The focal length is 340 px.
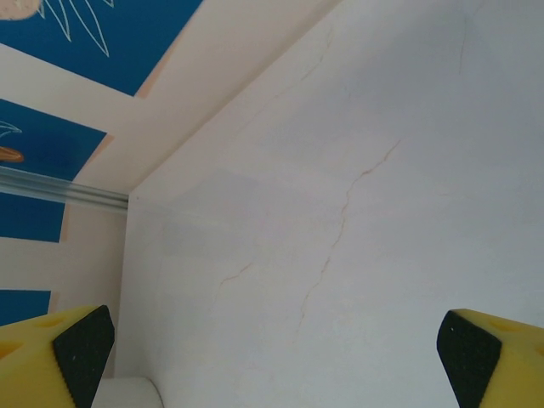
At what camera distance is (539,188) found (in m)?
0.22

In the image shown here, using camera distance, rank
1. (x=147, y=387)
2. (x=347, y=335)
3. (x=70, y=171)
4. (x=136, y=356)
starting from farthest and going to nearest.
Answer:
(x=70, y=171), (x=136, y=356), (x=147, y=387), (x=347, y=335)

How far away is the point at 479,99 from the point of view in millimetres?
261

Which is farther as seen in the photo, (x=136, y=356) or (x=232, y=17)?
(x=136, y=356)

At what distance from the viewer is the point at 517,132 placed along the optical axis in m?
0.24

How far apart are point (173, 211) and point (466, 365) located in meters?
0.59

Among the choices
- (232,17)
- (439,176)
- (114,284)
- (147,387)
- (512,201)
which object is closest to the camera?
(512,201)

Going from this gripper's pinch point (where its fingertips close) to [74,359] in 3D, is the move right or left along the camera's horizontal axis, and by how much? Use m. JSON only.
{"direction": "left", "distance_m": 0.048}

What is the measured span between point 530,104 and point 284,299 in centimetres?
28.2

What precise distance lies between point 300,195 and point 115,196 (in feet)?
2.09

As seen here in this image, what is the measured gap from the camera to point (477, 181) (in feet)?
0.82

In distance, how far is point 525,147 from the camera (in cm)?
23.2

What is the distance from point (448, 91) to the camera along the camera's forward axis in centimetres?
28.1

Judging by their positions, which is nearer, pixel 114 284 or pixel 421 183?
pixel 421 183

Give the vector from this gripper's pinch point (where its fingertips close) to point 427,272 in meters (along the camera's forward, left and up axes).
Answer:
(0.171, -0.124, -0.021)

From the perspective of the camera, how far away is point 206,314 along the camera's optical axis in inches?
19.03

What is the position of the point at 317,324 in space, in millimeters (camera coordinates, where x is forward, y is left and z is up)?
(334, -47, -120)

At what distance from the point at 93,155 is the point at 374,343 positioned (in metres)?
0.65

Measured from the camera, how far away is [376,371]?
0.912 feet

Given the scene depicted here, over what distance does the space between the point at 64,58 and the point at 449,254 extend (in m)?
0.53

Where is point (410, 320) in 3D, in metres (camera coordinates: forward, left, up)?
(0.266, -0.113, -0.094)

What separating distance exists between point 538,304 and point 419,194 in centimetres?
11.1

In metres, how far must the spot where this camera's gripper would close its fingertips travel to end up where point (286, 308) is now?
0.29

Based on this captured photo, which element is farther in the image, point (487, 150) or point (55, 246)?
point (55, 246)

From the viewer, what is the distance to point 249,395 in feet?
1.26

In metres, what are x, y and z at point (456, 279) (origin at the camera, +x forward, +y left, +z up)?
(0.248, -0.139, -0.056)

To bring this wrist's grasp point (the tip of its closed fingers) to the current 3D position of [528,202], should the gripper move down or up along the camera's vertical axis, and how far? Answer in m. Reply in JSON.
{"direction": "up", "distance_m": 0.035}
